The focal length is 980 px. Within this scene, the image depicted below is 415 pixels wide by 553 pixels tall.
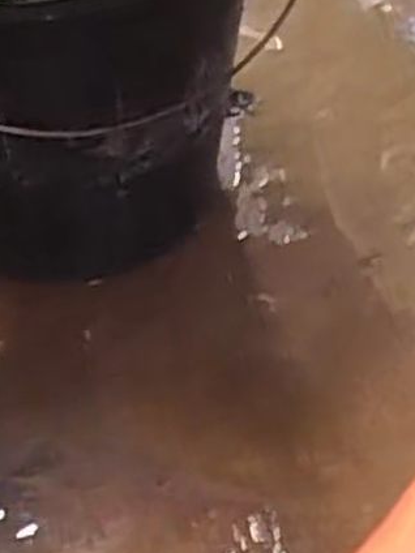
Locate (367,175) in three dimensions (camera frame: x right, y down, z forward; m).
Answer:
(0.123, -0.078, 0.762)

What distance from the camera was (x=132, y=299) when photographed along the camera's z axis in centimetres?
67.3

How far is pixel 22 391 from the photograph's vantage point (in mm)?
630

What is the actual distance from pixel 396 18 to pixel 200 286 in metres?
0.362

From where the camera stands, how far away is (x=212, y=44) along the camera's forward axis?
564mm

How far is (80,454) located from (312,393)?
0.153m

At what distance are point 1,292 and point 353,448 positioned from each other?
25.9cm

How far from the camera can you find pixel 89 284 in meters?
0.680

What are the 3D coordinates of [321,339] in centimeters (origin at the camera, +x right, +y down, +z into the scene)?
(7.7, 4.2, 66.6)

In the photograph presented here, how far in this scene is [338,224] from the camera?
0.729 meters

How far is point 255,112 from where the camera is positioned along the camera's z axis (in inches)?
31.60

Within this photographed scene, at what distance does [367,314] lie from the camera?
0.683 metres

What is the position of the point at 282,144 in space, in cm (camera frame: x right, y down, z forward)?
(5.9, -10.5, 77.7)

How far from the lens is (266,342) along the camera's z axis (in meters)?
0.663

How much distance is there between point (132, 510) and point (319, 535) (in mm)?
110

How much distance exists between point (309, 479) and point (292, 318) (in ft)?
0.400

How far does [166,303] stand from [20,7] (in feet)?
0.892

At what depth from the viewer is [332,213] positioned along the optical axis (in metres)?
0.737
